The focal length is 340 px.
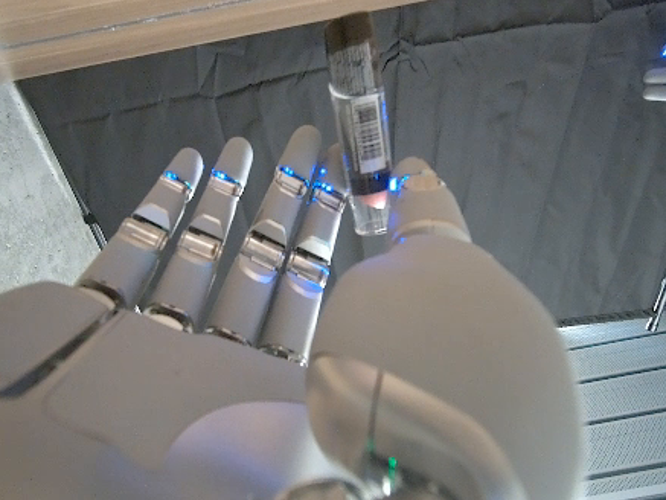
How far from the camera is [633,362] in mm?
1231

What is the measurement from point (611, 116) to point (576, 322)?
580 mm

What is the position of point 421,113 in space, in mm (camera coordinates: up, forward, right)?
(281, 792, 189)

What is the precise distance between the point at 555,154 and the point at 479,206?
190 mm

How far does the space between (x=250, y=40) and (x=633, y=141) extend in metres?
0.899

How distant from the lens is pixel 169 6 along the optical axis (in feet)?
1.033

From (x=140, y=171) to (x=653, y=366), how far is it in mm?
1605

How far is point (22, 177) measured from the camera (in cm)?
61.6

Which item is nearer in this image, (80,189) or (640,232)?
(80,189)

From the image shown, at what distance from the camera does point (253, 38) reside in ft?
2.108

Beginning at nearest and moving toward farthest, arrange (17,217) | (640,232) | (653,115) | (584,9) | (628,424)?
1. (17,217)
2. (584,9)
3. (653,115)
4. (640,232)
5. (628,424)

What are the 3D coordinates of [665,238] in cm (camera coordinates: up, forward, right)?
(2.8, 104.5, 87.0)

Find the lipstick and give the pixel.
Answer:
[361,121]

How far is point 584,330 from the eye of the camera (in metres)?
1.188

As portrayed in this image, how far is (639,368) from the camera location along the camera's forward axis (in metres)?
1.228

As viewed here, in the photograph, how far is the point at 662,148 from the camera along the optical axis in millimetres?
919

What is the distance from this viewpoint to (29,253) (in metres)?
0.611
